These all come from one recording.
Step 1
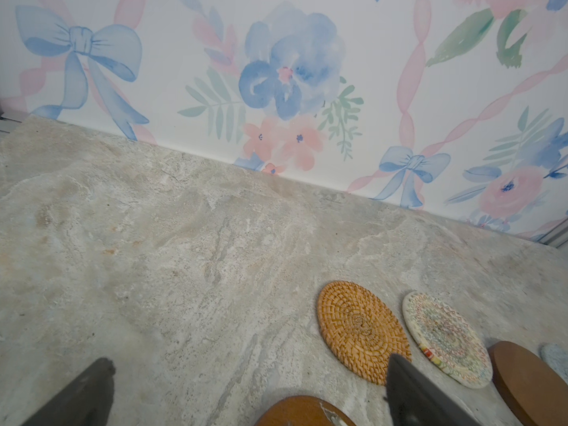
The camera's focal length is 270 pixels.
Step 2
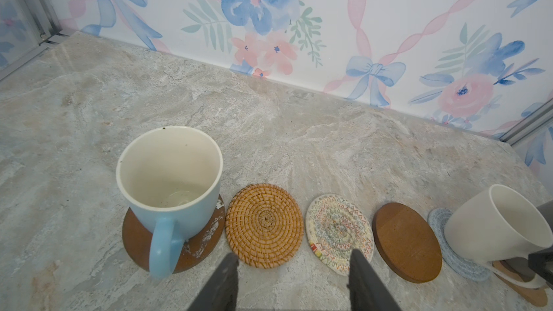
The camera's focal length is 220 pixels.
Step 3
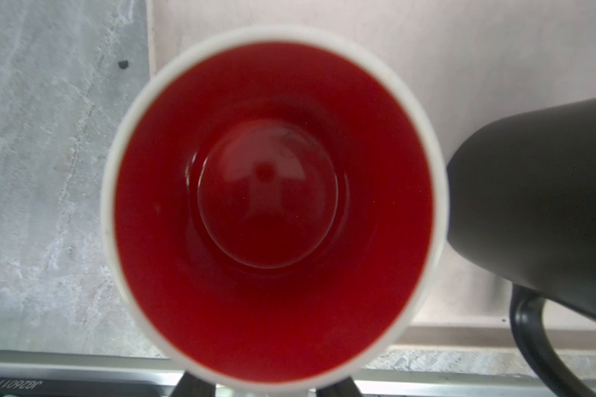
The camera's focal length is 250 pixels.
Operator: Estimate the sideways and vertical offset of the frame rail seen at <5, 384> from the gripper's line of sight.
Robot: left by 16.5 cm / down by 7.8 cm
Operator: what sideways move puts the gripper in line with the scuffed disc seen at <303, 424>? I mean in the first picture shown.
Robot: right by 4.4 cm
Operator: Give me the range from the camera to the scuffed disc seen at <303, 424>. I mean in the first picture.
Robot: approximately 19.4 cm
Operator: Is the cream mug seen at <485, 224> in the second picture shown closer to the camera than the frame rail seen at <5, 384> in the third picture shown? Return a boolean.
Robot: false
